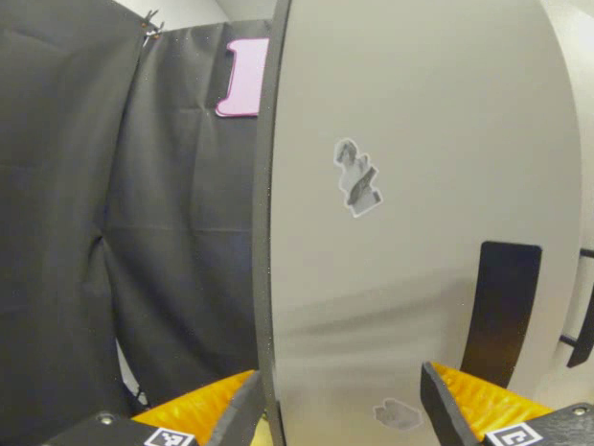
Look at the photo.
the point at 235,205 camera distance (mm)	867
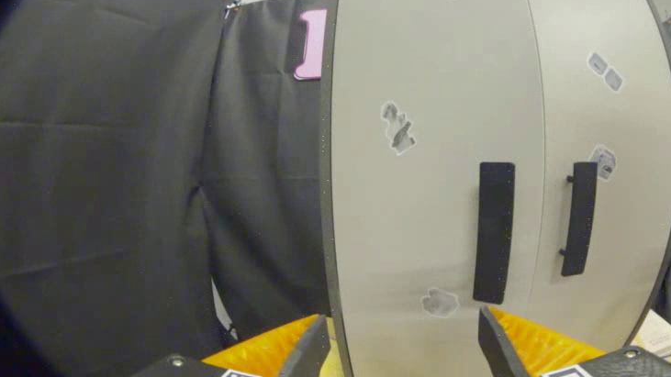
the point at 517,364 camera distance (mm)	78
